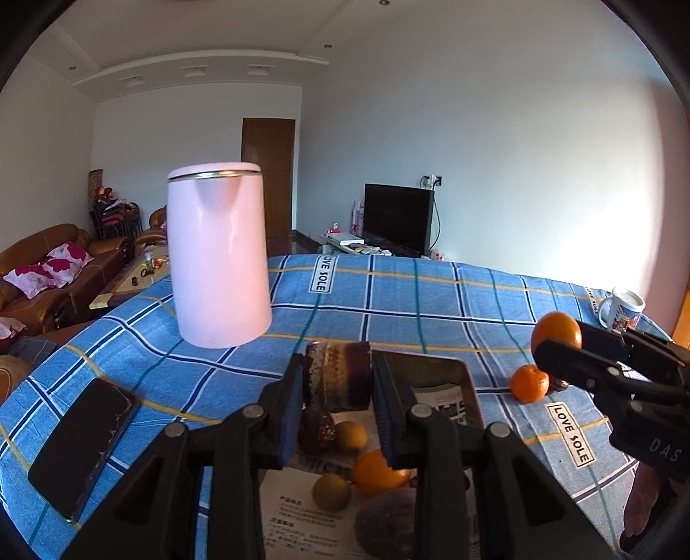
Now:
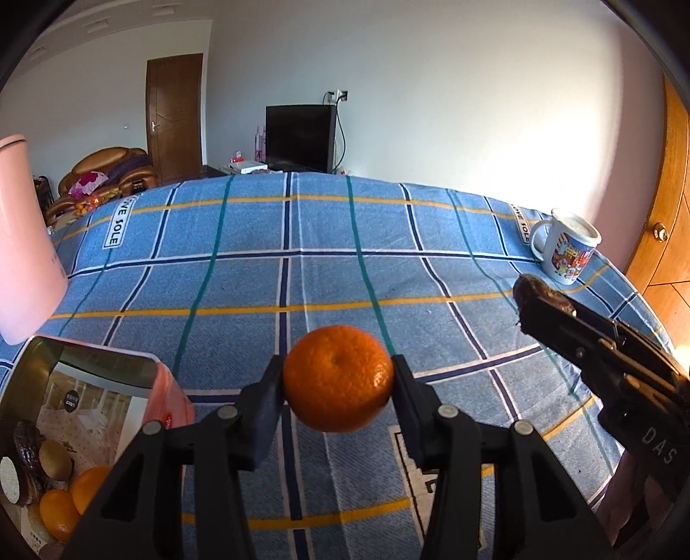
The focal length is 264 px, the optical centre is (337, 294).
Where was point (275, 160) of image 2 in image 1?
[371, 236]
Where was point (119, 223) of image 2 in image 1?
[323, 275]
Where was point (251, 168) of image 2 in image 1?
[349, 241]
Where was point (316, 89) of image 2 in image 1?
[411, 171]
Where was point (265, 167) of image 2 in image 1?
[362, 241]
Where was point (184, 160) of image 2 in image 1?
[275, 222]
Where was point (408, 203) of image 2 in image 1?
[525, 289]
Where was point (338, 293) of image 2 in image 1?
[501, 344]
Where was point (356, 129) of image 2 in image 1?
[449, 213]
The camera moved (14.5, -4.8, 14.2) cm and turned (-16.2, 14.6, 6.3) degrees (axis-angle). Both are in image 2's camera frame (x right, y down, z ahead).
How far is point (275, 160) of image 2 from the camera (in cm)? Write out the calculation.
Same point in image 1: (371, 236)
Lens distortion: too large to triangulate
Depth by eye ≈ 176.8 cm
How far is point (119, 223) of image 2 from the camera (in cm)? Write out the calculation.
Same point in image 1: (323, 275)
Lens distortion: too large to triangulate
Depth by eye ≈ 24.6 cm
